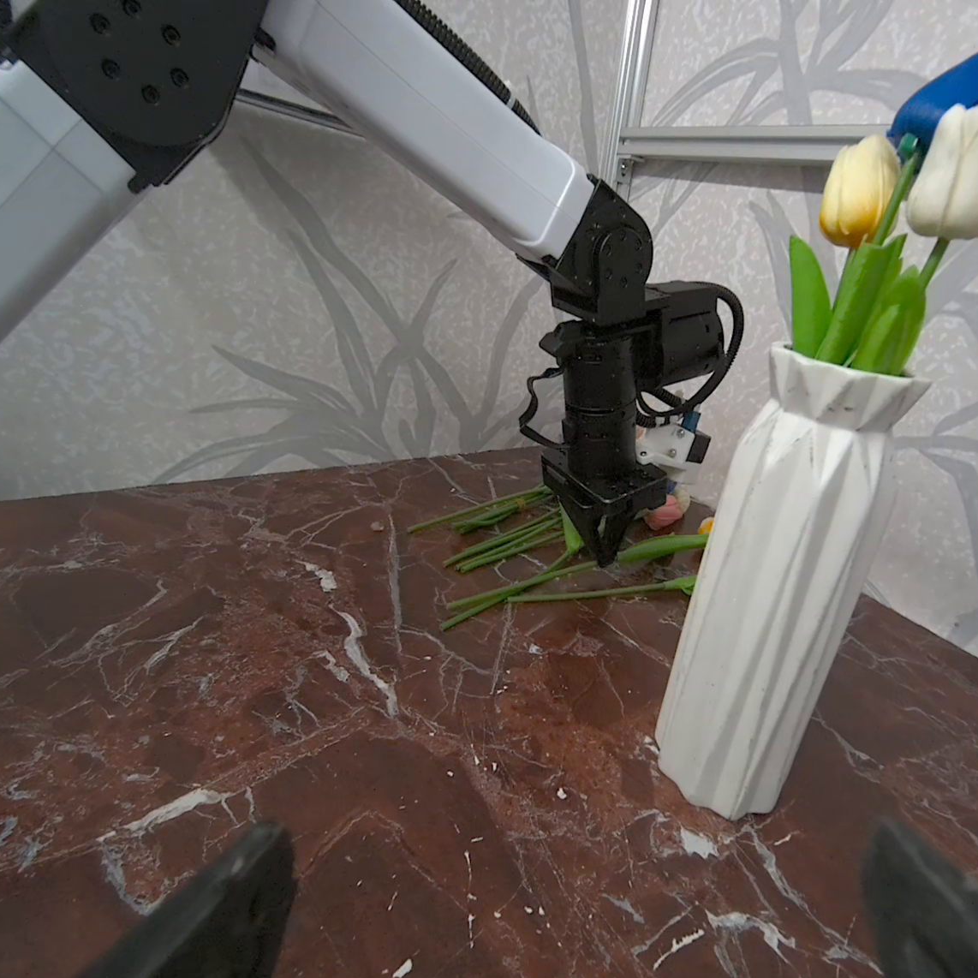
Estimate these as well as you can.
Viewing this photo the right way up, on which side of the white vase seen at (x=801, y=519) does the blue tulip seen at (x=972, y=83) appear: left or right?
Right
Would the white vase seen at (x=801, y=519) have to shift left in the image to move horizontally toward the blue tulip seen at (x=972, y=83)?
No
